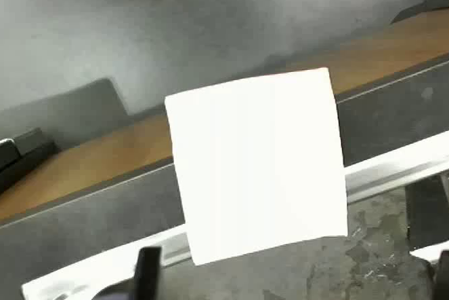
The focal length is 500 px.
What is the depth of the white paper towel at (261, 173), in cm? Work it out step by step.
Physical span ≈ 15.0 cm
Opposite edges: (244, 79), (275, 245)
Span in the image = √((275 − 244)² + (245 − 79)²) = 169 px
Depth = focal length × physical span / span in the image = 500 × 15.0 / 169 = 44.4 cm
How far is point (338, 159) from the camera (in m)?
0.43
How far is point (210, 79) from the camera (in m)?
1.21
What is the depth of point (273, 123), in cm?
42.3
